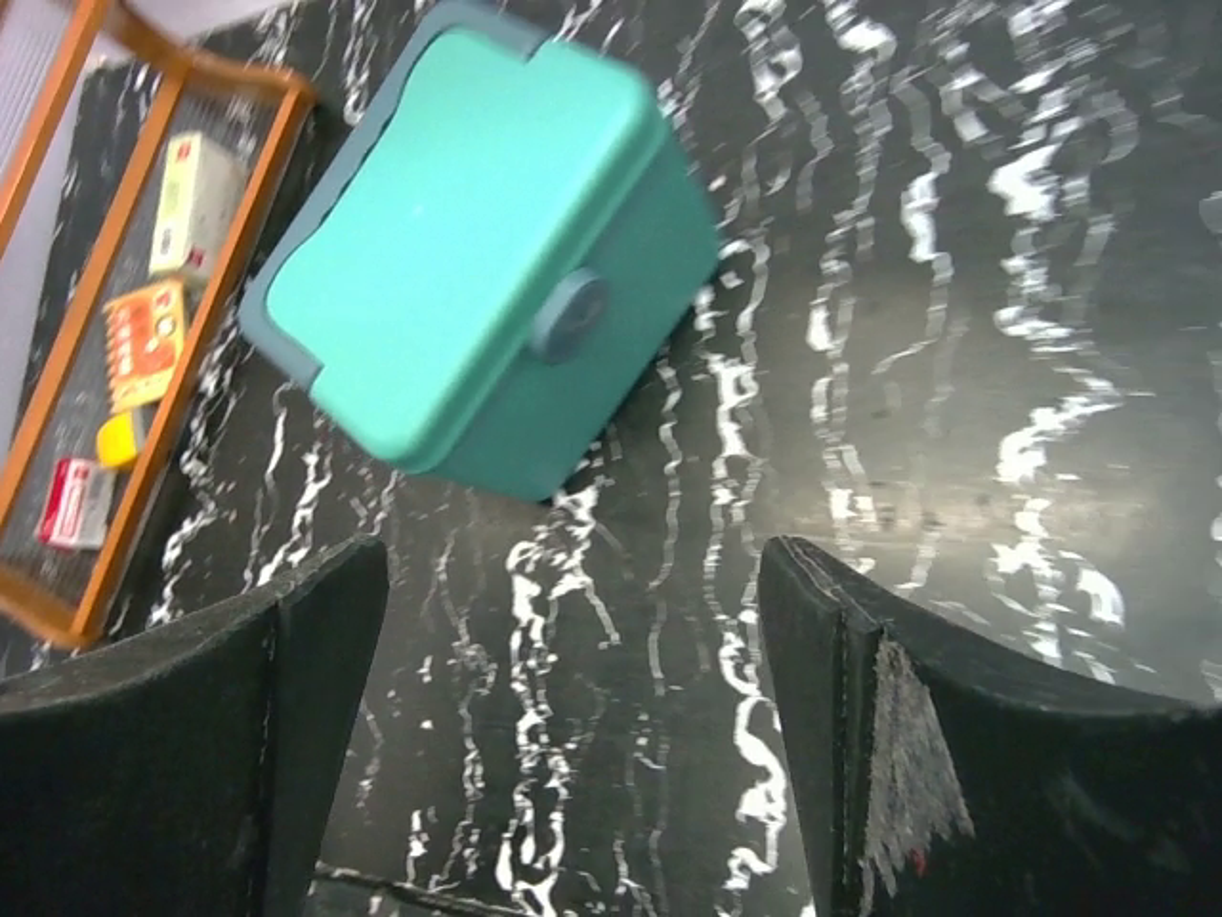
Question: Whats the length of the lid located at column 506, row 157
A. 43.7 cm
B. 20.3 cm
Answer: B

